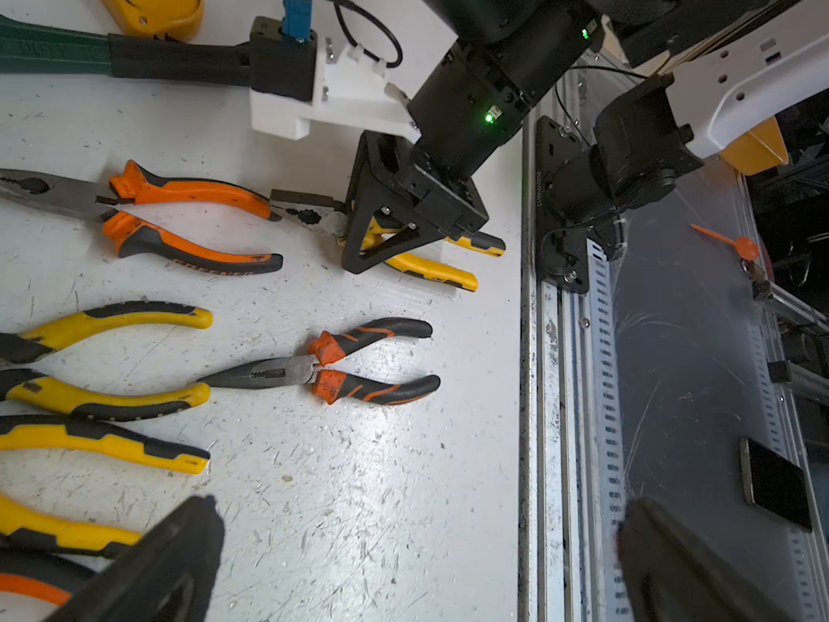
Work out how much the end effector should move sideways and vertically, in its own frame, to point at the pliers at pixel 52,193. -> Left: 7.6 in / up: 1.1 in.
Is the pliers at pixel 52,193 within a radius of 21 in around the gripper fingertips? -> Yes.
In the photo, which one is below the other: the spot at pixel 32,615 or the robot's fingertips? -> The spot at pixel 32,615.
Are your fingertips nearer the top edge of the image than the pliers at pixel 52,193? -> No.
